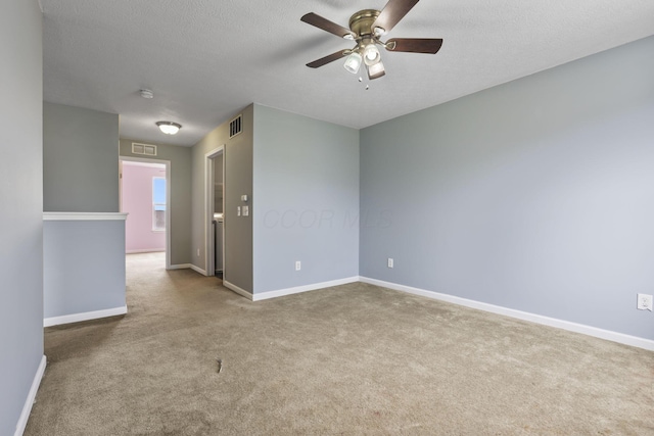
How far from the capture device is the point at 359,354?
2248 mm

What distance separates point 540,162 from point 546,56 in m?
0.94

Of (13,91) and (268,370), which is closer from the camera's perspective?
(13,91)

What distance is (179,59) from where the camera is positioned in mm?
2633

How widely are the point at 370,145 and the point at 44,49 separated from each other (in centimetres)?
378

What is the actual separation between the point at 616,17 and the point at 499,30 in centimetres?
76

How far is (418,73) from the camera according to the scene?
9.49 ft

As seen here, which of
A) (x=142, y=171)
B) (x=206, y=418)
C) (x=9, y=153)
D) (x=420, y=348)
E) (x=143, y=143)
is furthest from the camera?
(x=142, y=171)

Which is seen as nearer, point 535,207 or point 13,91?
point 13,91

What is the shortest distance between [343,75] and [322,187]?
1.75 metres

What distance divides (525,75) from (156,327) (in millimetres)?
4390

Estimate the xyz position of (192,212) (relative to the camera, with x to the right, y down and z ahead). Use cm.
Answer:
(-275, -10, 596)

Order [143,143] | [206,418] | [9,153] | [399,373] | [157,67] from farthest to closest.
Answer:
[143,143] > [157,67] > [399,373] > [206,418] > [9,153]

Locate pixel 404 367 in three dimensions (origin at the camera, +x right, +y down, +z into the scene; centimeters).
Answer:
(55, 105, 206)

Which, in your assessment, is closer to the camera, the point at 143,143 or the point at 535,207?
the point at 535,207

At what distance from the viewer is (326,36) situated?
2307 mm

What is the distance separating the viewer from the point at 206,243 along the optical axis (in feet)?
17.4

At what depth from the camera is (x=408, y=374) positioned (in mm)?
1969

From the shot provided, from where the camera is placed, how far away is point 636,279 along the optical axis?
2369mm

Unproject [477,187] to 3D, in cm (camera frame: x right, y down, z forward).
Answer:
(173, -35, 334)

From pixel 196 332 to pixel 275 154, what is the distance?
229 cm

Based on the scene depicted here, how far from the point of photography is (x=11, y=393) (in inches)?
50.4

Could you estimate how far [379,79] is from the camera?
3.03m
